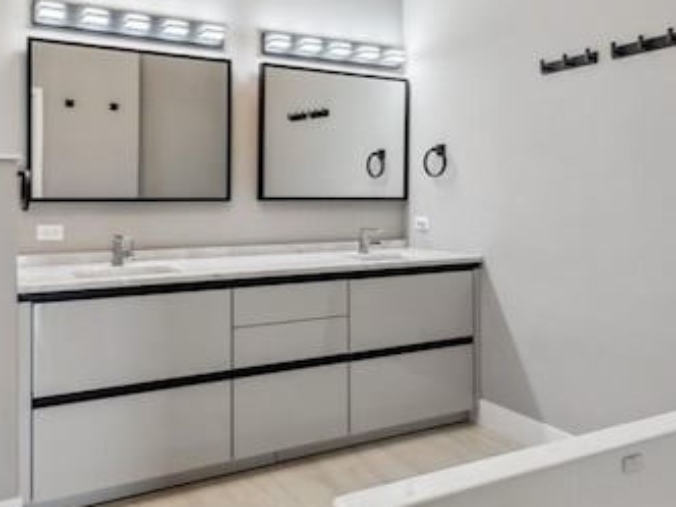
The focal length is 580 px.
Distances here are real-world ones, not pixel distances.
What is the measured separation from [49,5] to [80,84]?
1.22ft

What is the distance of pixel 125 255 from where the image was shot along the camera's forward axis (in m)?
2.61

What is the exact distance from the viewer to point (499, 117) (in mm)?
2931

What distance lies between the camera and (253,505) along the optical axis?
7.64 feet

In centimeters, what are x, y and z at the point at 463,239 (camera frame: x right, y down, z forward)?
(65, -9, 322)

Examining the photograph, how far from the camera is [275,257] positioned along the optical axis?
3.07 m

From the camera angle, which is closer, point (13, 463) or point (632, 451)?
point (632, 451)

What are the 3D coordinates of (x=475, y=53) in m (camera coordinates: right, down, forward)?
(0.70, -1.05, 3.03)

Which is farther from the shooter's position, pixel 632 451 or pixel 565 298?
pixel 565 298

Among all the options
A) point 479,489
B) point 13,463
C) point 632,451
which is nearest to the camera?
point 479,489

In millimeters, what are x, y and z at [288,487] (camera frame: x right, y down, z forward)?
(-224, 943, 2479)

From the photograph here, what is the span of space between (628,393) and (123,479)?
2017mm

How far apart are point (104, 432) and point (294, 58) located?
83.7 inches

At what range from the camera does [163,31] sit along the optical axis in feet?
8.83

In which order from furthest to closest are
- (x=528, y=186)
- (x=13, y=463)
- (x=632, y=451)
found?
(x=528, y=186)
(x=13, y=463)
(x=632, y=451)

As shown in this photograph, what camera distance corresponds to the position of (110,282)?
212cm

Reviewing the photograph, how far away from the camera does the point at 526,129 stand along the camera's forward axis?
2803 millimetres

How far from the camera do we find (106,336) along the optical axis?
2140mm

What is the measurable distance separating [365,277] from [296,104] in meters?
1.08

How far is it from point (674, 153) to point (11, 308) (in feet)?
8.06

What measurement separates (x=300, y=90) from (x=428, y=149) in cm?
82

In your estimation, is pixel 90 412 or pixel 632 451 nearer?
pixel 632 451

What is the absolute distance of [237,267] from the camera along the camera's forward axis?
8.59ft
